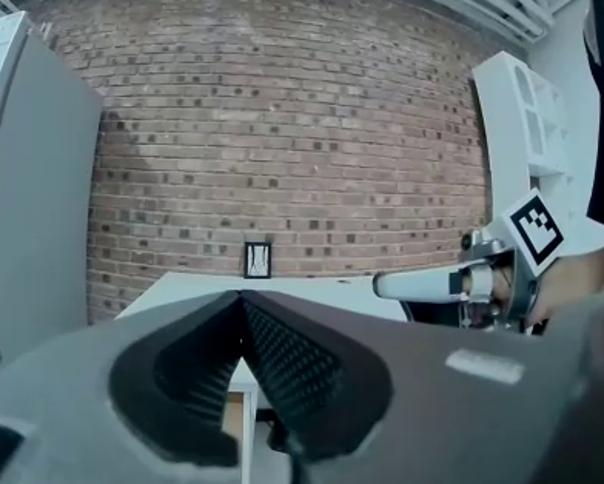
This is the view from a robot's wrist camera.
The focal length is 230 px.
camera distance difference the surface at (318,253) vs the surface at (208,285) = 24.1 cm.
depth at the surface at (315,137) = 98.9 cm.
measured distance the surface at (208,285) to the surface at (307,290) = 36.9 cm.
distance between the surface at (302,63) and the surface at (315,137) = 38.2 cm.
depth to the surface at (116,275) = 83.6 cm.
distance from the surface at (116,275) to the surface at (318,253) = 91.0 cm.
